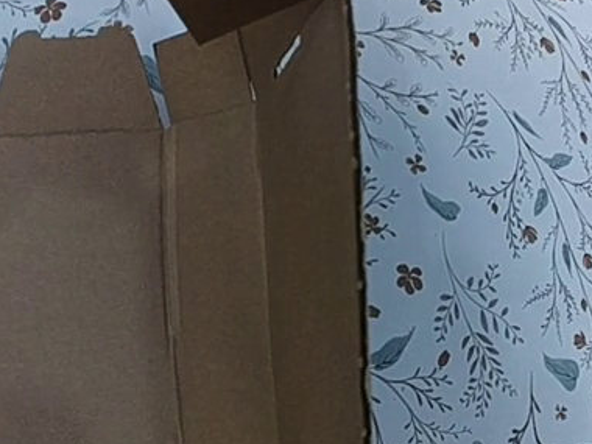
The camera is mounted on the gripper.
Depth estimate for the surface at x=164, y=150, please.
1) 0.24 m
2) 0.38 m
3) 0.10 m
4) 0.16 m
1) 0.24 m
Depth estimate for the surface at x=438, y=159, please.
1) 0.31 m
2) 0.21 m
1) 0.31 m
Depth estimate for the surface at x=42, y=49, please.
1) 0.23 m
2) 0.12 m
1) 0.23 m
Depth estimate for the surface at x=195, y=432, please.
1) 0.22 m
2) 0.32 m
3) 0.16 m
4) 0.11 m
1) 0.22 m
